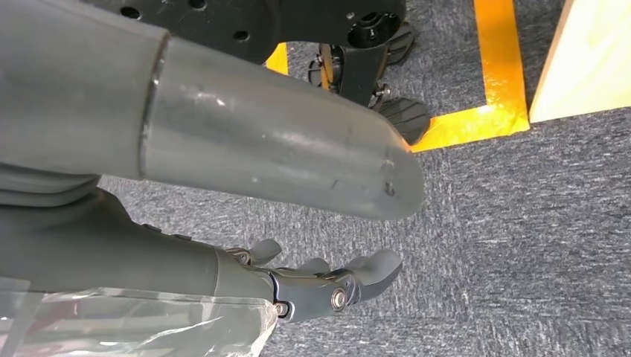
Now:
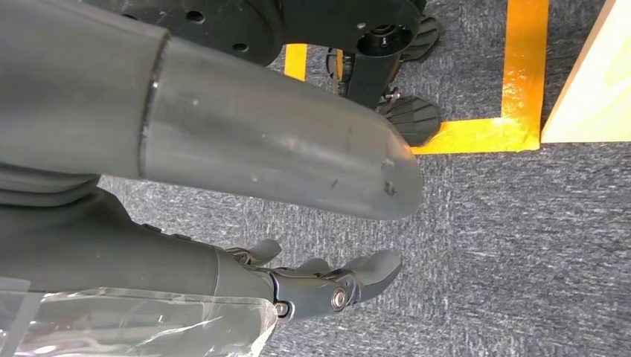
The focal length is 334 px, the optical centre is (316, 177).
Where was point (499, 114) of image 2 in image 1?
[485, 102]
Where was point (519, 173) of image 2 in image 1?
[514, 156]
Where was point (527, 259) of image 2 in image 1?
[539, 239]
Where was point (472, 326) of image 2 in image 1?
[496, 317]
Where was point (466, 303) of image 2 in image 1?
[486, 294]
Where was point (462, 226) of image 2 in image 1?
[468, 216]
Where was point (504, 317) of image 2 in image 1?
[527, 302]
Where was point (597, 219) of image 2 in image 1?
[599, 187]
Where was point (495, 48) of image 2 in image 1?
[469, 42]
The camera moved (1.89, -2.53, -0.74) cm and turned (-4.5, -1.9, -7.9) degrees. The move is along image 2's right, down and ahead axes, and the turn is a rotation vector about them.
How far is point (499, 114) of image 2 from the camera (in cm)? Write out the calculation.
Same point in image 1: (485, 102)
Lens distortion: small
Without the rotation = (485, 102) rotated by (4.5, 1.9, 7.9) degrees = (513, 98)
Parallax in y = 98 - 114 = -16 px
Pixels from centre = 98 - 177 = -79 px
Depth = (focal length * move down - pixels from centre * move ahead) / parallax = (334 * (-2.53) - (-79) * (-0.74)) / (-16) = (-845.02 - 58.46) / (-16) = -903.48 / (-16) = 56.5 cm
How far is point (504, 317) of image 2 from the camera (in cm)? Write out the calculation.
Same point in image 1: (527, 302)
Lens distortion: small
Without the rotation = (527, 302) rotated by (4.5, 1.9, 7.9) degrees = (519, 303)
Parallax in x = 519 - 504 = 15 px
Pixels from centre = 519 - 316 = 203 px
Depth = (focal length * move right - pixels from centre * move ahead) / parallax = (334 * 1.89 - 203 * (-0.74)) / 15 = (631.26 - (-150.22)) / 15 = 781.48 / 15 = 52.1 cm
